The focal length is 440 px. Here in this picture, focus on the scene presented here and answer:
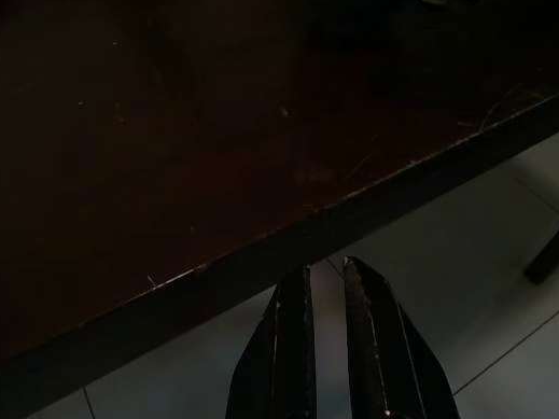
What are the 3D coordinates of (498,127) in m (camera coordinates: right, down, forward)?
(0.104, -0.039, 0.206)

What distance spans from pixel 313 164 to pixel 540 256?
2.511 ft

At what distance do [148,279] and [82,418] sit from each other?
715 mm

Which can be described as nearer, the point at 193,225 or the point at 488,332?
the point at 193,225

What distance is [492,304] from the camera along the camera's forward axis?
805mm

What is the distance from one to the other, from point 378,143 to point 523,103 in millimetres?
80

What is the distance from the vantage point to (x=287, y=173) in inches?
7.16

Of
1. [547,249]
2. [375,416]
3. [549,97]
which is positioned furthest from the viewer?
[547,249]

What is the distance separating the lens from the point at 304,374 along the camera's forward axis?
7.4 cm

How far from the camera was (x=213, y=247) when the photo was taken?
0.161 m

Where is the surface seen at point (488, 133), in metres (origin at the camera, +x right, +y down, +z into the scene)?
(0.098, -0.036, 0.204)

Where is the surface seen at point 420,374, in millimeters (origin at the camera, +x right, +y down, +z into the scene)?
(23, 27, 71)

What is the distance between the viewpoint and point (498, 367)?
29.79 inches

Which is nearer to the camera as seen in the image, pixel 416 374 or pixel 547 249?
pixel 416 374

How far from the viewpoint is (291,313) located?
88 millimetres

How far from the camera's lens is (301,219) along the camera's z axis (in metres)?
0.170

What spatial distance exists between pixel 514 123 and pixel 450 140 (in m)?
0.042

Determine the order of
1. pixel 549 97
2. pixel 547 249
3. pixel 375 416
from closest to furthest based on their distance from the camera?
pixel 375 416 < pixel 549 97 < pixel 547 249

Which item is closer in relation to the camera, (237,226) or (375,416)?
(375,416)

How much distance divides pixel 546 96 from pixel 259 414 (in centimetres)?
21.8

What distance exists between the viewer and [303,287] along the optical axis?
9.8cm

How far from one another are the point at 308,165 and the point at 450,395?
12.7 centimetres

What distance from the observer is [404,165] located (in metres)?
0.187
